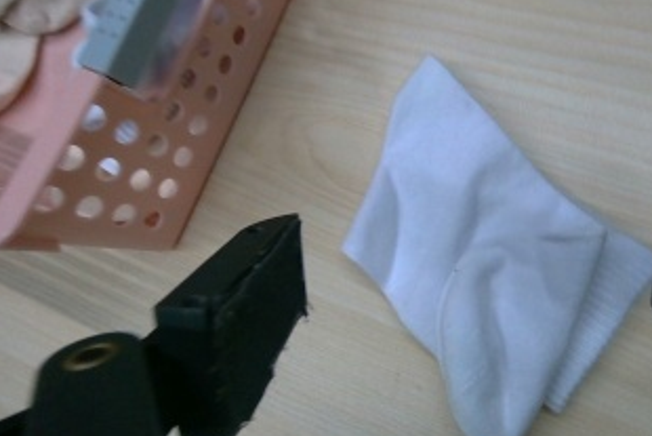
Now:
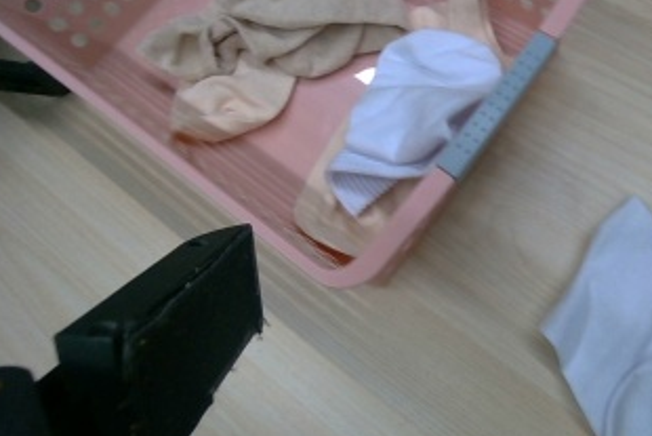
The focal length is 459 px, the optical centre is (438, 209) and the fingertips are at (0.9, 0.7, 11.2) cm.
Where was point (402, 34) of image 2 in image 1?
out of view
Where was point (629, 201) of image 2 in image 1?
[423, 62]
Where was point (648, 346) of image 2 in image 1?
[473, 234]
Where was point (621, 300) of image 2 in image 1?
[431, 184]
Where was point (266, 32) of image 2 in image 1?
out of view
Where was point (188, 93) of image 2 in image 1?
out of view
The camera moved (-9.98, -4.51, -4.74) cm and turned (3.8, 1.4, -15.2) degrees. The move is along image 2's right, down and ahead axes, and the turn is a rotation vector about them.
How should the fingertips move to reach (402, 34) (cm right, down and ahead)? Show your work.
In image 1: out of view, so can't triangulate
Estimated depth ≈ 29.4 cm
Right of the camera = (x - centre x) · depth / focal length = (402 - 438) · 29.4 / 459 = -2.3 cm
Down from the camera = (y - centre y) · depth / focal length = (34 - 209) · 29.4 / 459 = -11.2 cm
Offset = (right, down, depth) - fingertips = (-2.3, -11.2, 29.4) - (0.9, 0.7, 11.2) = (-3.2, -11.9, 18.2) cm
Would the fingertips close on that exact spot? no
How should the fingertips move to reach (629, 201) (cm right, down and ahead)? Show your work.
In image 1: (423, 62)
Lens distortion: small
With the camera's turn undone = (423, 62) rotated by (-3.8, -1.4, 15.2) degrees = (447, 94)
Shift in x = 447 - 629 = -182 px
Pixels from centre = 447 - 438 = 9 px
Depth = (focal length · move right - pixels from centre · move ahead) / shift = (459 · (-9.98) - 9 · (-4.74)) / (-182) = (-4580.82 - (-42.66)) / (-182) = -4538.16 / (-182) = 24.9 cm
Right of the camera = (x - centre x) · depth / focal length = (629 - 438) · 24.9 / 459 = 10.4 cm
Down from the camera = (y - centre y) · depth / focal length = (201 - 209) · 24.9 / 459 = -0.4 cm
Offset = (right, down, depth) - fingertips = (10.4, -0.4, 24.9) - (0.9, 0.7, 11.2) = (9.5, -1.1, 13.7) cm
Would the fingertips close on that exact spot? no
